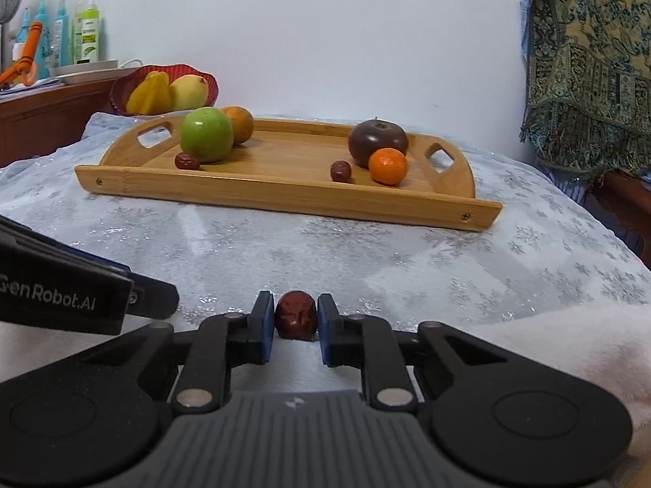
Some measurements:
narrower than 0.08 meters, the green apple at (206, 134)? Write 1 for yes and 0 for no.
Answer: 1
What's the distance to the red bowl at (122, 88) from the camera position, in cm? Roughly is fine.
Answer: 59
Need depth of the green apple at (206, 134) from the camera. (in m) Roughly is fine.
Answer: 0.32
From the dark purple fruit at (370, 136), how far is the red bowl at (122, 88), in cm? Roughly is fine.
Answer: 53
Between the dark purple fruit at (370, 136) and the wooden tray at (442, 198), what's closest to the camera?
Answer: wooden tray
